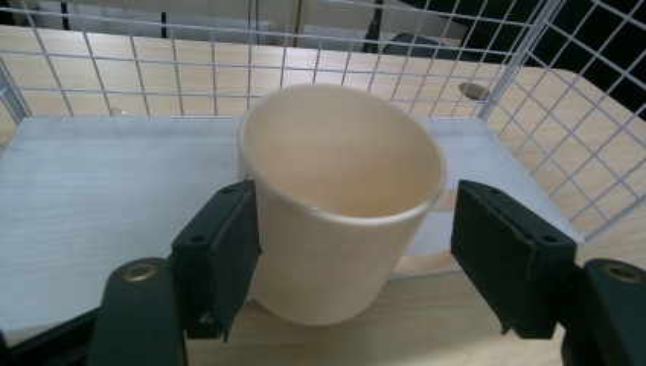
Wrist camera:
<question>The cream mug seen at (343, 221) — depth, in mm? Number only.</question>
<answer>92</answer>
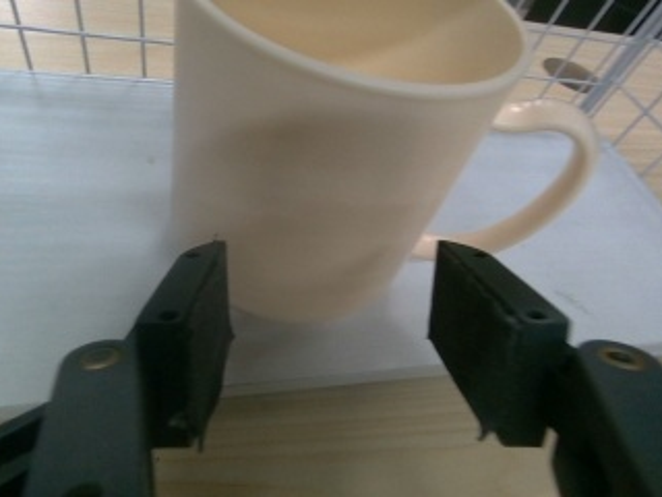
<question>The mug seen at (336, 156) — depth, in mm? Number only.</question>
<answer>77</answer>
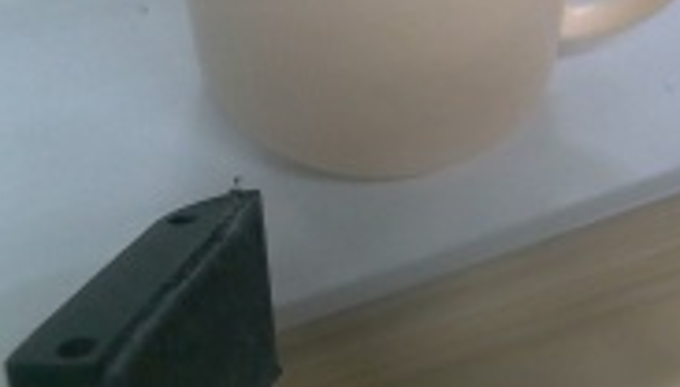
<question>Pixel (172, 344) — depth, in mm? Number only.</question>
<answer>79</answer>
